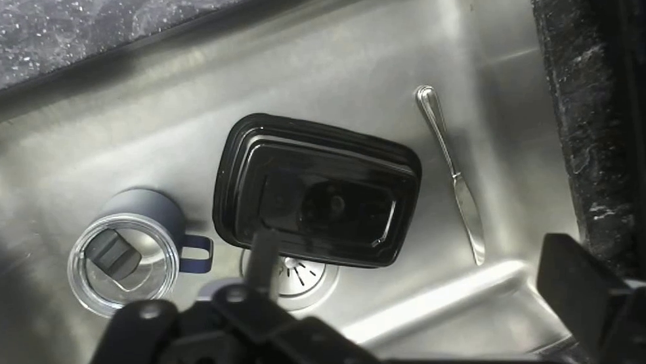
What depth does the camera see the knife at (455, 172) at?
I'd say 55.4 cm.
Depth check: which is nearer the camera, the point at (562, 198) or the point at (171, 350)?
The point at (171, 350) is closer.
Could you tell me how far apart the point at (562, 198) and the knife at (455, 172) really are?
Roughly 12.4 cm.
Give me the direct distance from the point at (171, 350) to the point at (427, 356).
~51.9 cm
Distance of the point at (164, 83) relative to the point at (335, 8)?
Just about 18.6 cm.
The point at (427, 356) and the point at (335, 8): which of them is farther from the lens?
The point at (427, 356) is more distant.
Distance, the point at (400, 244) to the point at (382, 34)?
Just about 22.0 cm.
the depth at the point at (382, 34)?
I'd estimate 50.2 cm.
